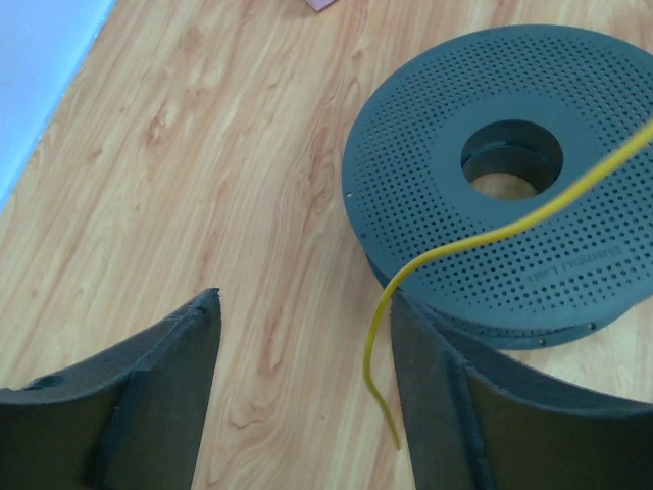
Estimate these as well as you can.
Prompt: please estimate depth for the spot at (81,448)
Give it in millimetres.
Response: The depth is 59 millimetres.

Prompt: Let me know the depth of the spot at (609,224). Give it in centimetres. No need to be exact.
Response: Around 23 centimetres.

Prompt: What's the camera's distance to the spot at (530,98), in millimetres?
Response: Approximately 268 millimetres.

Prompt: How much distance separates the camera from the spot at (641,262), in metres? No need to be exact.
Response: The depth is 0.22 metres.

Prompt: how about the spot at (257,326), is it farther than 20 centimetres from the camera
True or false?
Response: true

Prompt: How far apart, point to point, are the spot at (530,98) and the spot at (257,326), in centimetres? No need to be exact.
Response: 24 centimetres or so.

